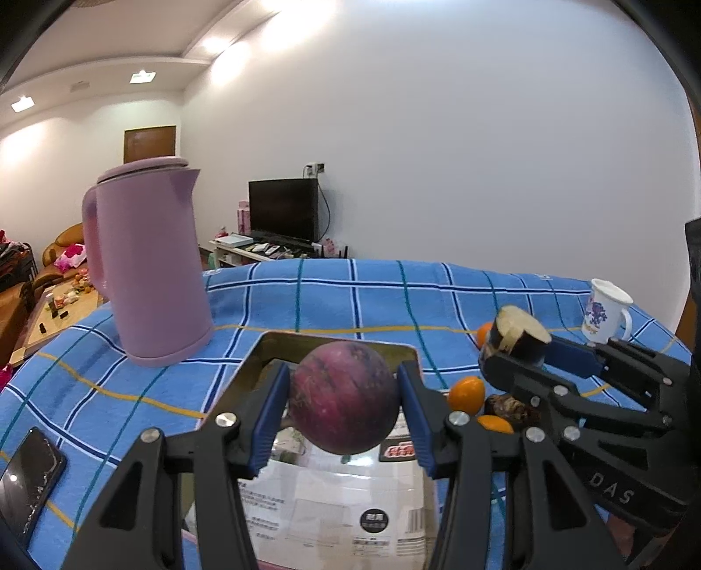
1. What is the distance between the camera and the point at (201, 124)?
roughly 100.3 inches
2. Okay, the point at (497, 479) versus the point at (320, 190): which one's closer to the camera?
the point at (497, 479)
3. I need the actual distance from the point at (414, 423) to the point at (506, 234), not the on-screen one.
roughly 54.3 inches
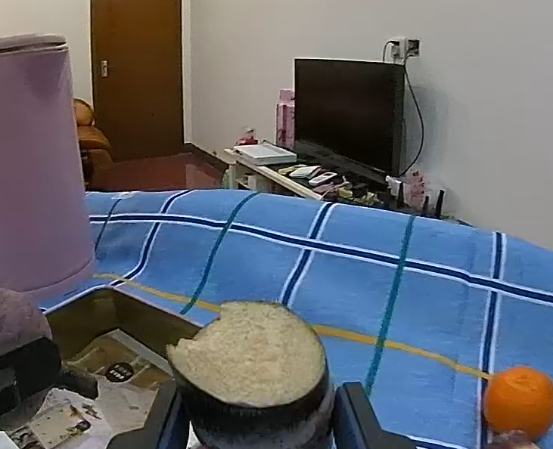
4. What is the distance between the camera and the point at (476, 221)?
roughly 61.3 inches
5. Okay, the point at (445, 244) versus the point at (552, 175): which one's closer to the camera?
the point at (445, 244)
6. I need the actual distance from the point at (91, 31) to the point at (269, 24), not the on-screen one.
roughly 79.9 inches
